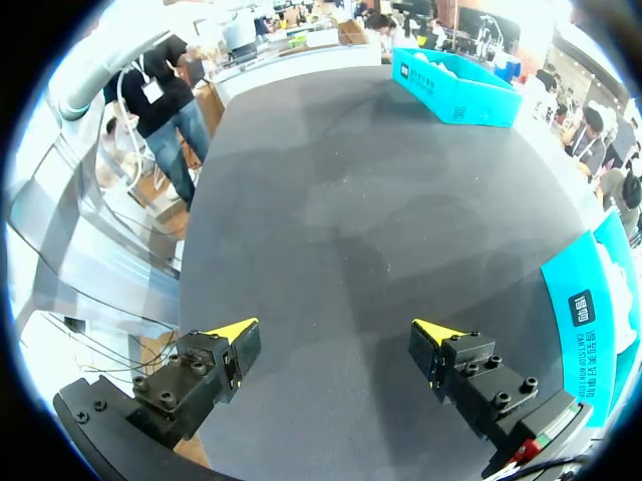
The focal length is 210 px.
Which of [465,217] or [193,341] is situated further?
[465,217]

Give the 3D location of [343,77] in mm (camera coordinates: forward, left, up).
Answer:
(617, -31, 648)

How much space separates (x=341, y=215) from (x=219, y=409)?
368 mm

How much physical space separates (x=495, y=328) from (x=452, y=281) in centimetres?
10.3

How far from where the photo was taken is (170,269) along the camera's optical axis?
61.0 centimetres

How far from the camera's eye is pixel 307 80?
63.8 cm

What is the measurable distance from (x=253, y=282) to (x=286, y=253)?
6.8cm

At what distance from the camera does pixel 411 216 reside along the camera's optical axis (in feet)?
1.042

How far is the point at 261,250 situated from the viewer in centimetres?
32.0

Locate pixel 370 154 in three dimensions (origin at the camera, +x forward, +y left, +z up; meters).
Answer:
(0.389, -0.070, 0.183)

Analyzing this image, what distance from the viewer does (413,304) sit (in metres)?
0.260

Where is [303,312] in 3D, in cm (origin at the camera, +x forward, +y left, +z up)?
(27.2, 4.3, -8.8)

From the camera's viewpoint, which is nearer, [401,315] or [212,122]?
[401,315]

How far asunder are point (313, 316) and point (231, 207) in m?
0.261

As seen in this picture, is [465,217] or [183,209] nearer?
[465,217]

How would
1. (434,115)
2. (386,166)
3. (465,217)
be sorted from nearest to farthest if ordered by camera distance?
(465,217), (386,166), (434,115)

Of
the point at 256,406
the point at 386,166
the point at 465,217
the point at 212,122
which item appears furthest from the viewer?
the point at 212,122

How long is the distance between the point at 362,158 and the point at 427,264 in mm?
236

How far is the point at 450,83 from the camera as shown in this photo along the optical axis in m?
0.330

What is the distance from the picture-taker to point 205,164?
45.5cm

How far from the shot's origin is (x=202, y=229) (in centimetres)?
35.6

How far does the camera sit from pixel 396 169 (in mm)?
365

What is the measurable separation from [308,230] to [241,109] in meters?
0.611
